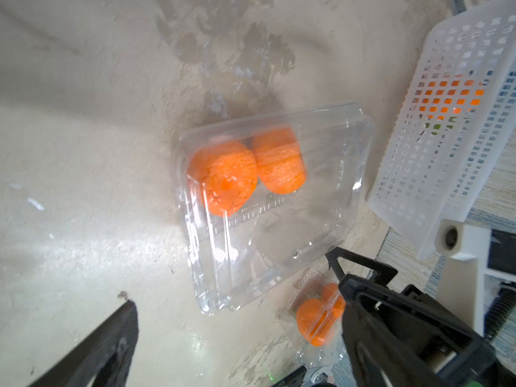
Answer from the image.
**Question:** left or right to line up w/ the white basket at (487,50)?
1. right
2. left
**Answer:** 1

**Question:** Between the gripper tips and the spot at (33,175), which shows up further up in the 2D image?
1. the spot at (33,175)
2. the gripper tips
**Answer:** 1

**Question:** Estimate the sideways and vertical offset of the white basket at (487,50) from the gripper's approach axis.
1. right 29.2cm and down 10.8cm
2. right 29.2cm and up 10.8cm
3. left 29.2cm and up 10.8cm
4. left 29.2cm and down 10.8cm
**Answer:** 2

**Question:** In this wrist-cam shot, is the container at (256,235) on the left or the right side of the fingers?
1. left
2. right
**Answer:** 2

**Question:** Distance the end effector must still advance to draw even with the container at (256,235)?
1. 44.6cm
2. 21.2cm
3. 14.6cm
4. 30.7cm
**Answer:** 3

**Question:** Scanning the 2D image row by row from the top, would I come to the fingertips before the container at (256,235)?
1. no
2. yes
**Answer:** 1

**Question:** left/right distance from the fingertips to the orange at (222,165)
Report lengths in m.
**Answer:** Left 0.014m.

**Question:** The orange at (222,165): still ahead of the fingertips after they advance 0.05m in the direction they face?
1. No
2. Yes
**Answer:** 2

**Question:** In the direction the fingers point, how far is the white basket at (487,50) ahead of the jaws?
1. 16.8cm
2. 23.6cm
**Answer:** 2

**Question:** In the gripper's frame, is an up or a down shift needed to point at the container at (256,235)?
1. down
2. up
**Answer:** 1

